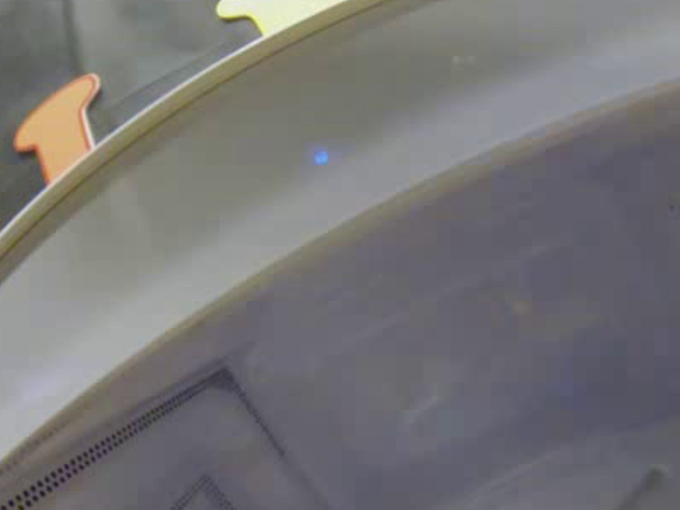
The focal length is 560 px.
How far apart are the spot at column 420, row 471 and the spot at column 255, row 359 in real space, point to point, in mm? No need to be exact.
142 mm.
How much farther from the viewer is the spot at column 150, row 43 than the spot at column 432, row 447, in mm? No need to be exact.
222 mm.
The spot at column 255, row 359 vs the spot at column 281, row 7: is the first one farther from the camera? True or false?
False.
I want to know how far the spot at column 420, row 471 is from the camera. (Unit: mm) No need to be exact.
341 mm.
